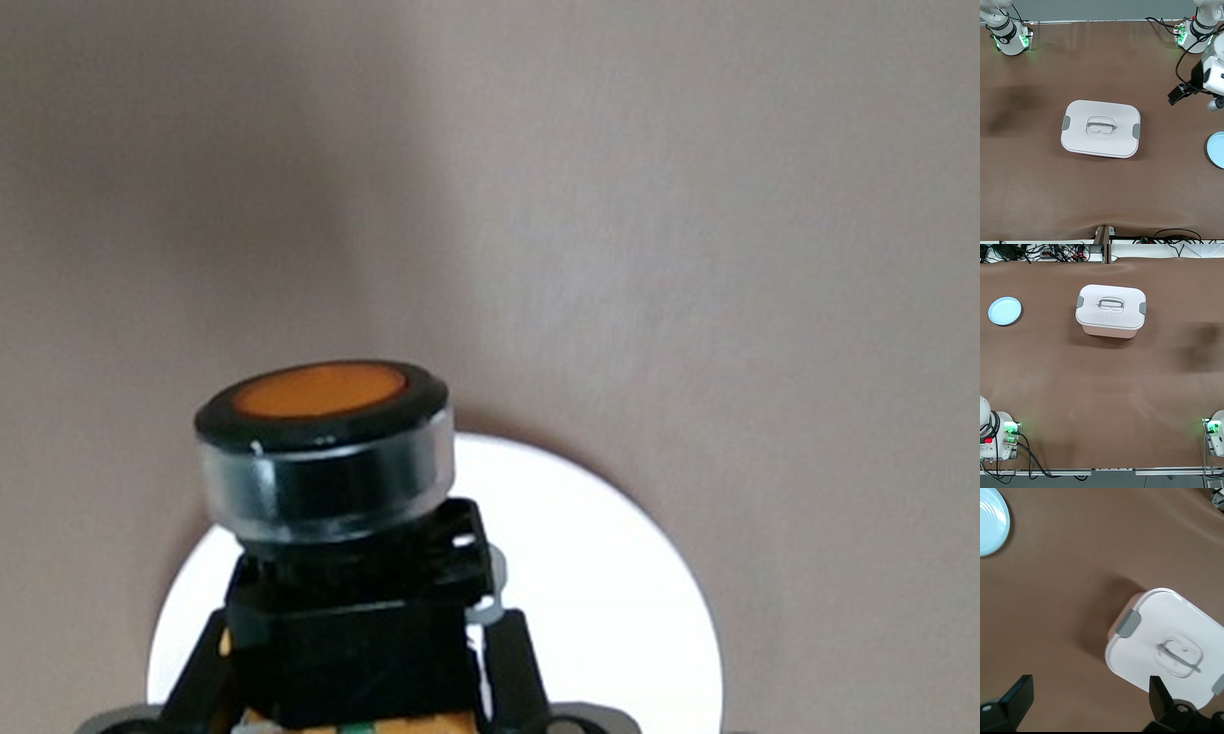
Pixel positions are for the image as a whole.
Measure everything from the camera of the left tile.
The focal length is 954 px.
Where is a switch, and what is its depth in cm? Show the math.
Pixel: (325, 455)
Edge pixels: (225, 631), (494, 608)
Span in the image = √((494 − 225)² + (631 − 608)²) = 270 px
Actual span ≈ 3.7 cm
Distance from the camera = focal length × actual span ÷ span in the image = 954 × 3.7 ÷ 270 = 13.1 cm
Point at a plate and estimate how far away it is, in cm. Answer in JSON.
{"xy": [637, 608], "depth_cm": 30.5}
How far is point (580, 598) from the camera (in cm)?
30.5
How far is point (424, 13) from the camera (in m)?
0.280
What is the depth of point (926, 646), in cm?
31.4
